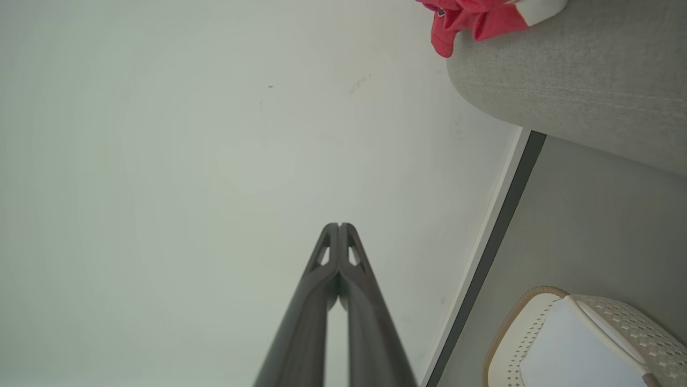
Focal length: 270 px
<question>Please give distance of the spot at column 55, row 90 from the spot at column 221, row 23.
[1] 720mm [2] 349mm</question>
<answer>2</answer>
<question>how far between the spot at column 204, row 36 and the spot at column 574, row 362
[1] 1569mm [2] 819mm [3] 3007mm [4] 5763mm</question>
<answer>2</answer>
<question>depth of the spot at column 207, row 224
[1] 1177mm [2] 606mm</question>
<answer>2</answer>
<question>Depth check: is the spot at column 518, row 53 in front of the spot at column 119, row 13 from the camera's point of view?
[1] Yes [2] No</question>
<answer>1</answer>
